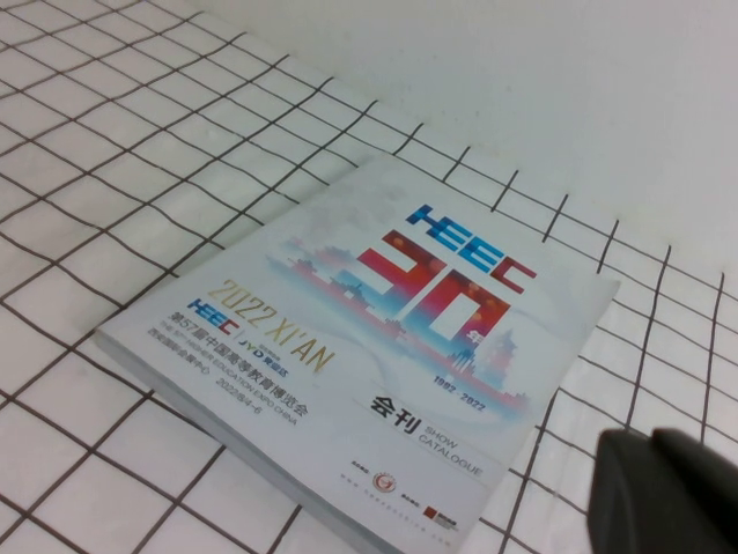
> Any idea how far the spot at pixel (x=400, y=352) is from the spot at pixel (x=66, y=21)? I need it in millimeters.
425 mm
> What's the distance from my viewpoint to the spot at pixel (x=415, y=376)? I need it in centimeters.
40.6 cm
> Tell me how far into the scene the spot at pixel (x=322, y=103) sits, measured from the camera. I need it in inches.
24.9 in
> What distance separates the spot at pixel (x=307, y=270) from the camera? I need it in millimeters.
446 mm
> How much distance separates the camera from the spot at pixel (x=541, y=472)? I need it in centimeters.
39.6 cm
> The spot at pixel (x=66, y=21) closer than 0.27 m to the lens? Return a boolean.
false
